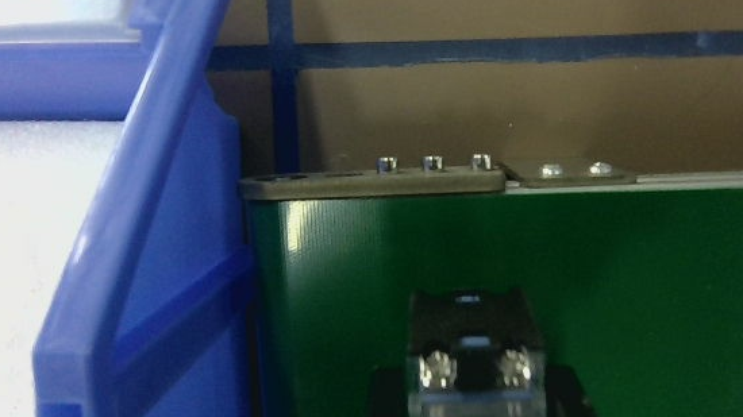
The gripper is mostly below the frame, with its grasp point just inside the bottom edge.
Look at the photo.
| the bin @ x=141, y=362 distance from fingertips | 8.1 cm |
